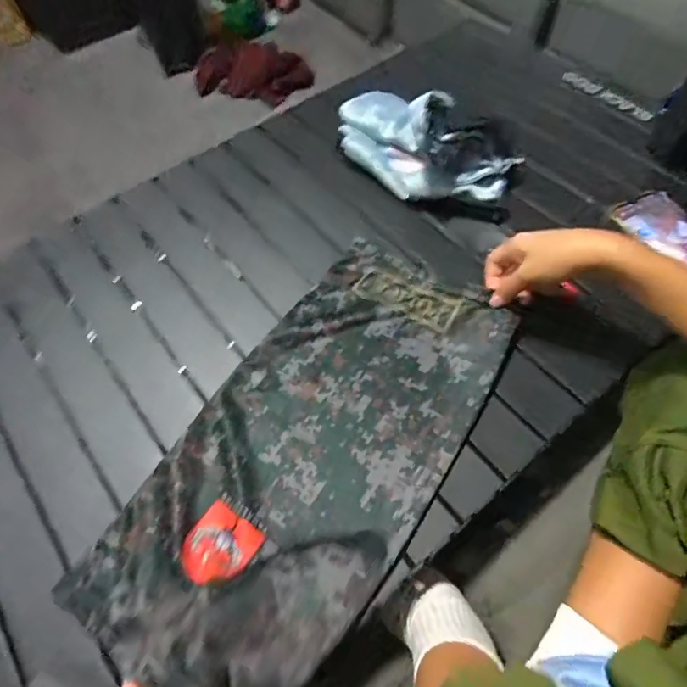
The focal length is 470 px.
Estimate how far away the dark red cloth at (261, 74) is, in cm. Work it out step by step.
Endpoints: (197, 64), (313, 82)
Physical size ≈ 37.1 cm
Size in pixels = sqrt((313 - 197)^2 + (82 - 64)^2) = 117 px
Distance = focal length * physical size / size in pixels = 470 * 37.1 / 117 = 149.0 cm
